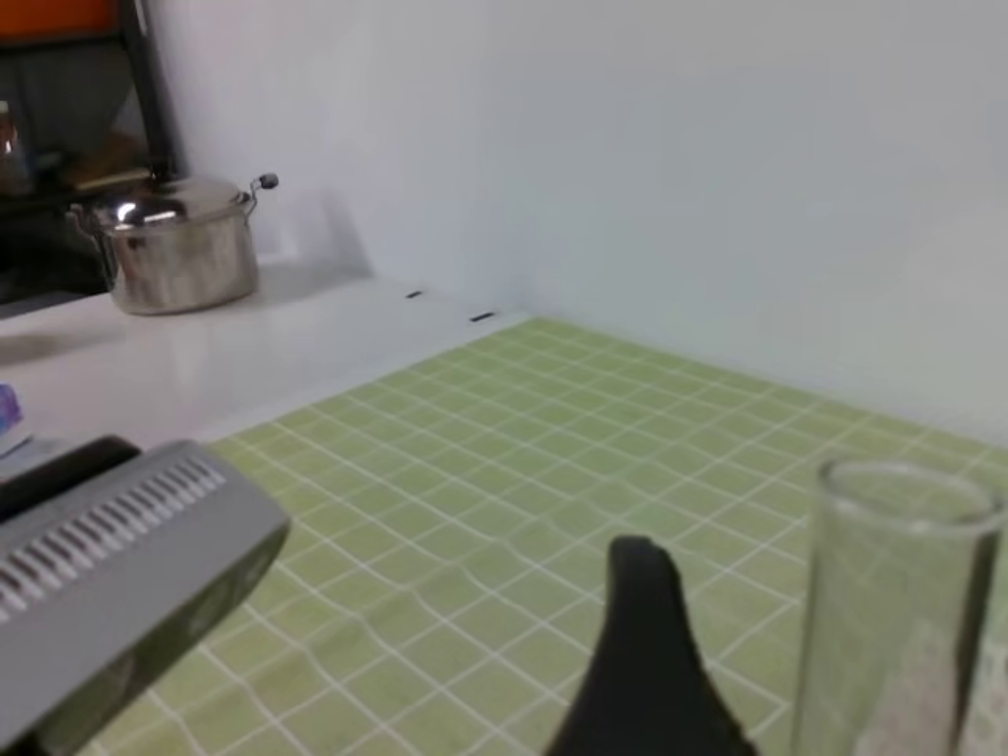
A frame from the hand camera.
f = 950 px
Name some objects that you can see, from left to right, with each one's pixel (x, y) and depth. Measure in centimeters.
1. silver metal pot: [185, 244]; 121.7 cm
2. green checkered tablecloth: [437, 586]; 63.0 cm

